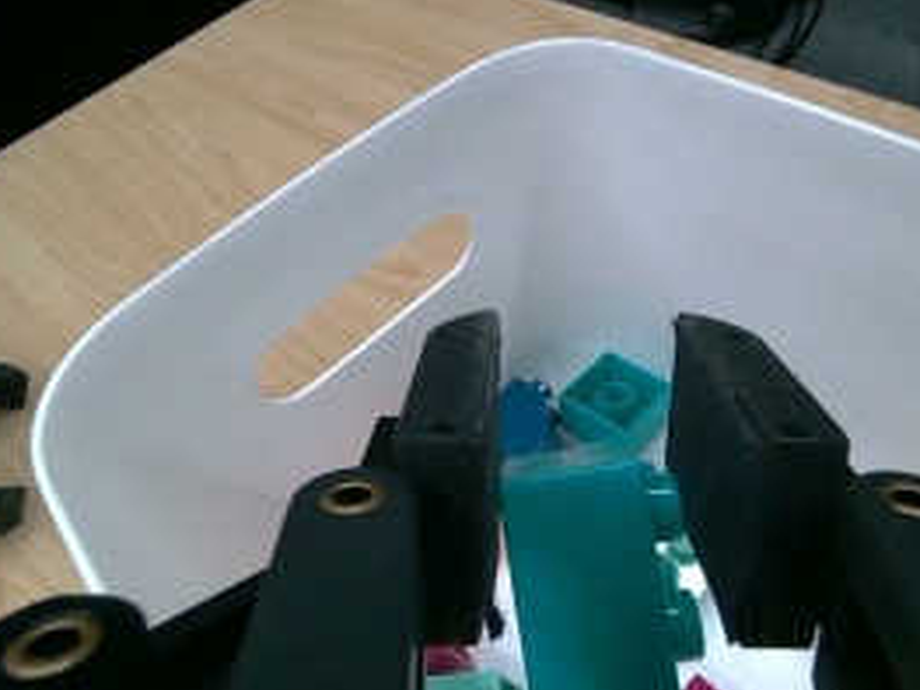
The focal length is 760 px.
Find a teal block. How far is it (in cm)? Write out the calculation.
Position in the image: (603, 607)
Opposite edges: (515, 603), (674, 580)
Size in the image = sqrt((674 - 515)**2 + (603 - 580)**2) = 161 px
Physical size ~ 1.9 cm
Depth = focal length * physical size / size in the image = 760 * 1.9 / 161 = 9.0 cm
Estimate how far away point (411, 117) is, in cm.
21.0
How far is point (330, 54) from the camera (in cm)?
53.2
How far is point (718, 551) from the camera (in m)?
0.085
